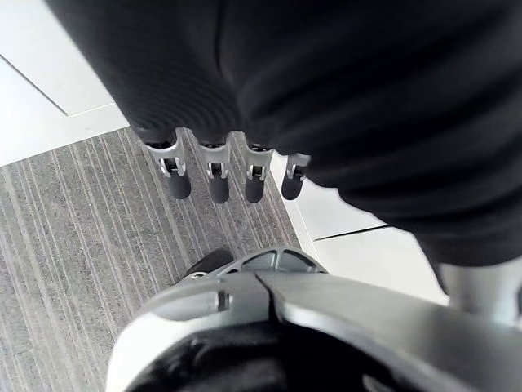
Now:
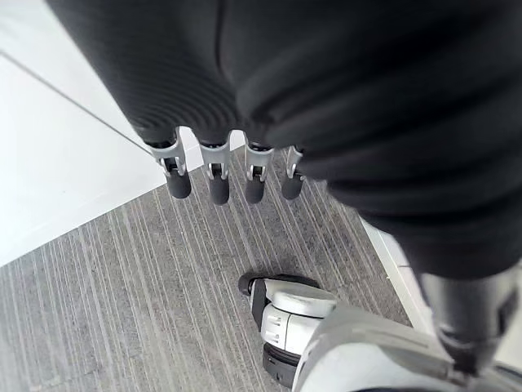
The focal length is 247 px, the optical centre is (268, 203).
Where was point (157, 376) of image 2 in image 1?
[54, 371]
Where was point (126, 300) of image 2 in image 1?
[9, 285]
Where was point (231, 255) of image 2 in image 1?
[153, 232]
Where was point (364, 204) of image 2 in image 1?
on the gripper
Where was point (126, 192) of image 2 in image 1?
[11, 152]
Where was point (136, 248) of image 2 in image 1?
[24, 223]
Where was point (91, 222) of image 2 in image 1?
out of view
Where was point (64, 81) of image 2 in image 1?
out of view
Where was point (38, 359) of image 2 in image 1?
out of view
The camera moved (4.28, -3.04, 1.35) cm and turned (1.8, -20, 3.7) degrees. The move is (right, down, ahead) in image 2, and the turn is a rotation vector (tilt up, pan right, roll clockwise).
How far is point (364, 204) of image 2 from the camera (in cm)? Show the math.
Same point in image 1: it moves with the camera, so can't triangulate
Estimated depth ≈ 7.8 cm
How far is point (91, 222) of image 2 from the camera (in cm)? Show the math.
Same point in image 1: out of view, so can't triangulate
Estimated depth ≈ 70.7 cm
